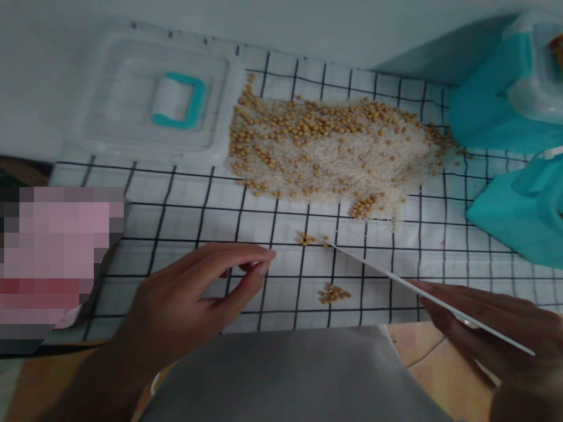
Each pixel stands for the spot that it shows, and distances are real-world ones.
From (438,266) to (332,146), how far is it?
9.65 inches

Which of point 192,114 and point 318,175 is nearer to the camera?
point 318,175

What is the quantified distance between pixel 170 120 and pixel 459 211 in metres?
0.384

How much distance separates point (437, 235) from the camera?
0.669 feet

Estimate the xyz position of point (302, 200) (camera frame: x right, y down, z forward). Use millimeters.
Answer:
(27, -16, 225)

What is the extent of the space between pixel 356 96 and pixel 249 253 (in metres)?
0.299

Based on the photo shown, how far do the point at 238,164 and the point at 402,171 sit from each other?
203mm

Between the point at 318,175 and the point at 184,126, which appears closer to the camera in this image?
the point at 318,175

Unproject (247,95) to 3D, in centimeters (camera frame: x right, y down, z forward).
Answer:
(-3.8, -18.4, 24.3)

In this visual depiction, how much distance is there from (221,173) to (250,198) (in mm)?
49

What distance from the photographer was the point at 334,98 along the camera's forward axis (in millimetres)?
245

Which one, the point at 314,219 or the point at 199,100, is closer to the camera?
the point at 314,219

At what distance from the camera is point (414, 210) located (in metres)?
0.213

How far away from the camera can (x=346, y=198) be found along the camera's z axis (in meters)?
0.223

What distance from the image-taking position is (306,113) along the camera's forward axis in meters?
0.217

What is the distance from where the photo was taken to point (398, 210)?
214 mm

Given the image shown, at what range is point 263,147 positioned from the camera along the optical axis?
0.714 ft

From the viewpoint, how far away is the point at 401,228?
21.1cm

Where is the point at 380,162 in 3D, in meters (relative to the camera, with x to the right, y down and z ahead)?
(0.122, -0.082, 0.211)

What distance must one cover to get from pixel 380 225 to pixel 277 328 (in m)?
0.194

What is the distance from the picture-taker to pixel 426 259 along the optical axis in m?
0.201
